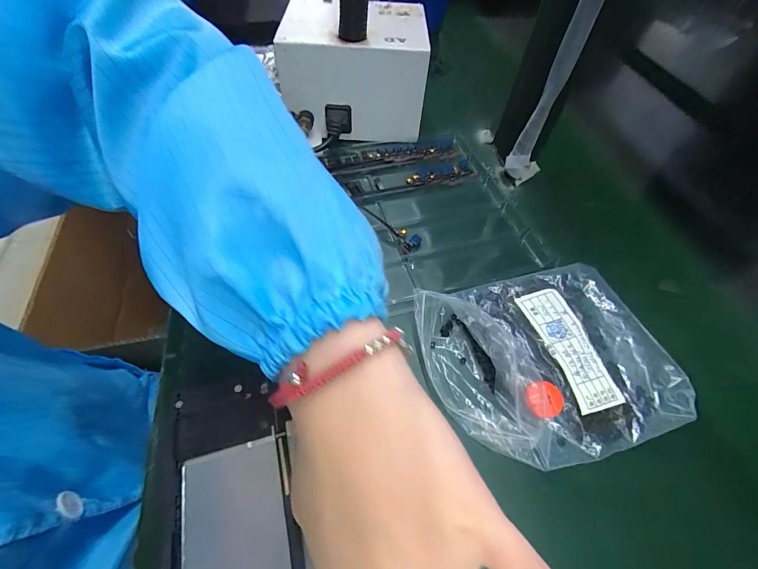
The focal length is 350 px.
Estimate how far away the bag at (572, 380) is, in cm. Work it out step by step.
Edges: (433, 389), (666, 350)
Physical size: about 17.5 cm
Apparent size = sqrt((666 - 433)^2 + (389 - 350)^2) = 236 px
Distance = focal length * physical size / apparent size = 350 * 17.5 / 236 = 26.0 cm
